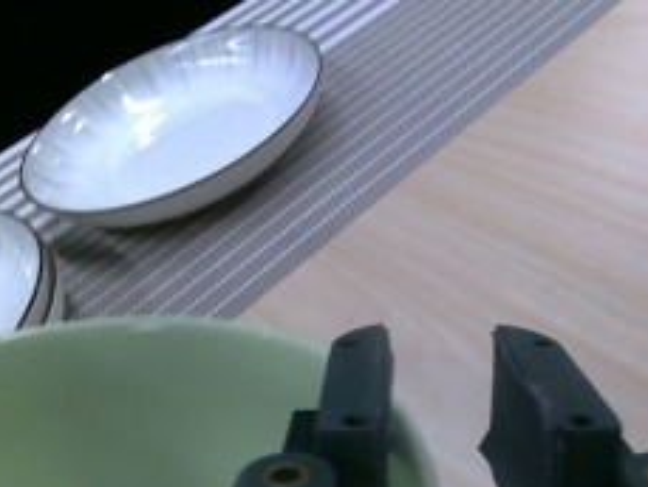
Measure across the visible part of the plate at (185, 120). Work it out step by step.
Actual size ≈ 17.4 cm
Edges: (34, 199), (320, 56)
Apparent size = √((320 - 34)² + (199 - 56)²) = 320 px
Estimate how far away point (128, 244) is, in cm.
32.7
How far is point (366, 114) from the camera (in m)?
0.350
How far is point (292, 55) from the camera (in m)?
0.366
